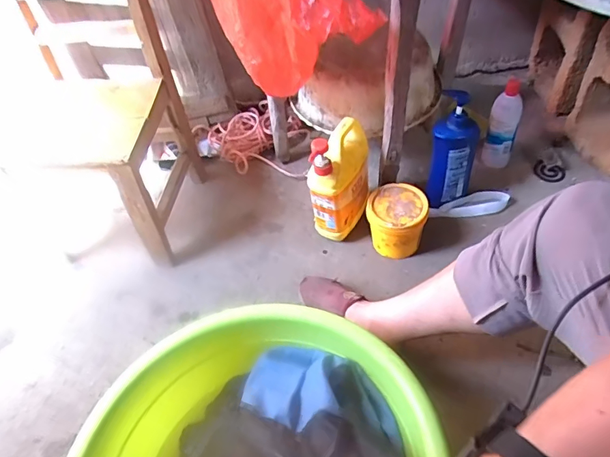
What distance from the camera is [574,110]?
0.983m

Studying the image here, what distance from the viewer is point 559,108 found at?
3.360 feet

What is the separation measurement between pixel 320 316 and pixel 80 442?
0.313 m

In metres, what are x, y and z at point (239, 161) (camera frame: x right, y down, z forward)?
(-0.139, -0.148, 1.032)

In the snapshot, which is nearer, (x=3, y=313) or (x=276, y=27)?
(x=276, y=27)

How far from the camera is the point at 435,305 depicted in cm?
58.4

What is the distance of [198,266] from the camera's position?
0.931m

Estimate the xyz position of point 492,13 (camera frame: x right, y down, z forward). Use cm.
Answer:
(43.5, -49.4, 101.8)

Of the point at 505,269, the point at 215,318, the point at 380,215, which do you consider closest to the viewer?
the point at 505,269

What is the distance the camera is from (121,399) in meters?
0.574

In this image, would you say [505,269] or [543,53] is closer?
[505,269]

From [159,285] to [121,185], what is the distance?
22.2 cm

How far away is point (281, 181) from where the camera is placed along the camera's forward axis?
106.1 centimetres

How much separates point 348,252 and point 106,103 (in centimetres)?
54.9

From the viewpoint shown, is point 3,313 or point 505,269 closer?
point 505,269

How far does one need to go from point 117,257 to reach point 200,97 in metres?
0.406

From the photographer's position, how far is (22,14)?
892mm

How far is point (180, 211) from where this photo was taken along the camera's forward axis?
3.382ft

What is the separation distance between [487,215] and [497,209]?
0.025m

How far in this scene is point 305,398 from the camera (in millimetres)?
580

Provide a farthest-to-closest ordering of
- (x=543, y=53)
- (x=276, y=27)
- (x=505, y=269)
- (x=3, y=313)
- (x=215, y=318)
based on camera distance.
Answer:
(x=543, y=53) > (x=3, y=313) > (x=276, y=27) > (x=215, y=318) > (x=505, y=269)

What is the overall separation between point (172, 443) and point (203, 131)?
0.732 meters

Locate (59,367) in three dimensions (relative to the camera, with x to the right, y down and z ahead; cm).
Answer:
(-42.0, 24.2, 82.1)
